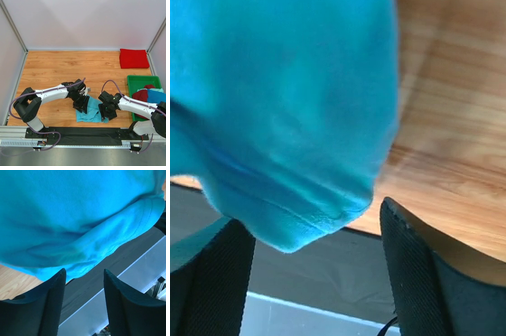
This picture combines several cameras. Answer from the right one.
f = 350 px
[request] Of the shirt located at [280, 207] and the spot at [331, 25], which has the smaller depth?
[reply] The spot at [331, 25].
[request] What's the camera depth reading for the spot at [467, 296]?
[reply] 2.5 in.
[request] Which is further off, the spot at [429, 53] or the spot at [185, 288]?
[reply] The spot at [429, 53].
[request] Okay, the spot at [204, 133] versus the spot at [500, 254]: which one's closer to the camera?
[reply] The spot at [204, 133].
